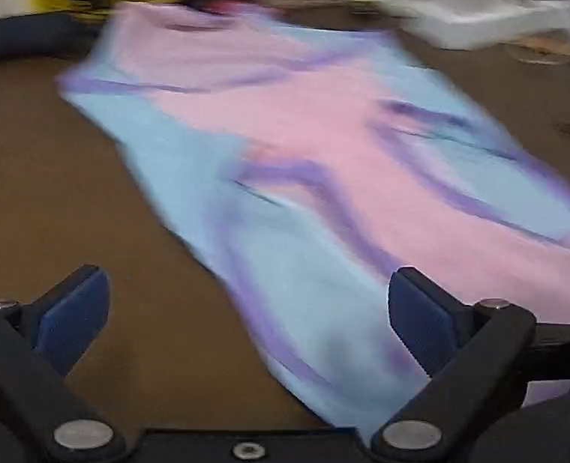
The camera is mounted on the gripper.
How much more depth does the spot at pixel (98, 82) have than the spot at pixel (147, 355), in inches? around 8.4 inches
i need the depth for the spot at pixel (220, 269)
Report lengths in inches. around 12.0 inches
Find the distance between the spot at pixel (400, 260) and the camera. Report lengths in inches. around 12.3 inches
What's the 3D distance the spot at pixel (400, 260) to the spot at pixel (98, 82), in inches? around 12.5 inches
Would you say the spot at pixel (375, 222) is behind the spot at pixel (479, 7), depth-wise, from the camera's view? nope
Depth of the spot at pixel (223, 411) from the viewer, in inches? around 9.3 inches
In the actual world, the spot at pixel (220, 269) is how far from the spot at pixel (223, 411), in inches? around 3.5 inches
